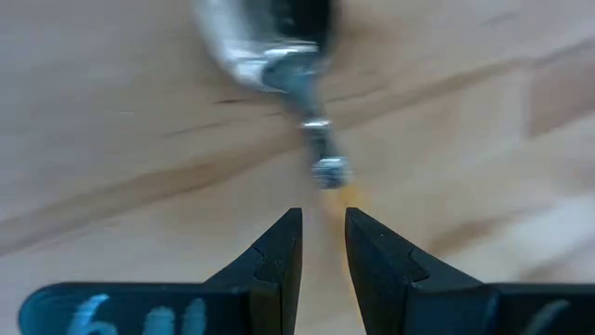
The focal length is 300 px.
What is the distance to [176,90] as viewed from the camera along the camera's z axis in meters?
0.097

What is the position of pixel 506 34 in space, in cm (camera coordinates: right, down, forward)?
(9.3, -6.1, 13.4)

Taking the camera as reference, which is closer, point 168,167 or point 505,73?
point 168,167

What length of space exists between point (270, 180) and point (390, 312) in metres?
0.065

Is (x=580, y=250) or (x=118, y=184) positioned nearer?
(x=118, y=184)

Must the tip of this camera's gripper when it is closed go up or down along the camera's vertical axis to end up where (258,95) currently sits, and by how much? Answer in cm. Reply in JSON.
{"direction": "up", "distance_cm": 4.5}

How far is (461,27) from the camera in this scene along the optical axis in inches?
4.93

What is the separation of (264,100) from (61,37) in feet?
0.197

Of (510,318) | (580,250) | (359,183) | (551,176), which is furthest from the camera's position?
(580,250)

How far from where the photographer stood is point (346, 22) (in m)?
0.108

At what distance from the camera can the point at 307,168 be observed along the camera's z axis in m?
0.120

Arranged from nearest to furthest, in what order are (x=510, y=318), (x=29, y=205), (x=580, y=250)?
(x=510, y=318) < (x=29, y=205) < (x=580, y=250)

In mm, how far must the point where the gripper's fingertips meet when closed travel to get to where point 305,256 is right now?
30

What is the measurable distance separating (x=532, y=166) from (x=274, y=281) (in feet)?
0.572

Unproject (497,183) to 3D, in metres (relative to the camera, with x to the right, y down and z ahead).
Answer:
(0.106, 0.007, 0.160)

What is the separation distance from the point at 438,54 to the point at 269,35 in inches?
2.94

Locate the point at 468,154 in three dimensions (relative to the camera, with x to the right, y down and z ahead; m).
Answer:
(0.083, -0.008, 0.147)

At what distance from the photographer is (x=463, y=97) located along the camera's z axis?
136mm

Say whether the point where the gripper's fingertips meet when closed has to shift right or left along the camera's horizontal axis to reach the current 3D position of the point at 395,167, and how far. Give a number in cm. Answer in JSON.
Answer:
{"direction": "right", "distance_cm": 3.3}

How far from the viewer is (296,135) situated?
0.376ft

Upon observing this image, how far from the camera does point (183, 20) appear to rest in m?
0.091

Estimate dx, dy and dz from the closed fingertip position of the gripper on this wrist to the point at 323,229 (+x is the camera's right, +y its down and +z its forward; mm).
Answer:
(0, 7, 21)

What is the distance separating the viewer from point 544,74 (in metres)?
0.149

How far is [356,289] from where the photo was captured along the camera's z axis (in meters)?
0.091

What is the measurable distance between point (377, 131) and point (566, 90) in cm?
11.6

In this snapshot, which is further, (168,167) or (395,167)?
(395,167)
